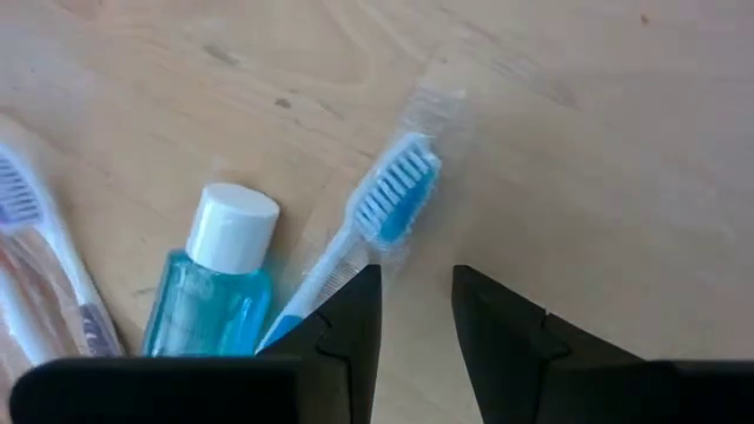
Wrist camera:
**Question:** Which way would you flick the teal toothpaste tube seen at [225, 289], left or right from the camera's view, to shrink its gap to the blue-bristled wrapped toothbrush seen at [370, 224]?
**Answer:** right

**Question:** After rotating the photo 90 degrees counterclockwise, is the blue-bristled wrapped toothbrush seen at [370, 224] lower or higher than the teal toothpaste tube seen at [225, 289]?
**Answer:** higher

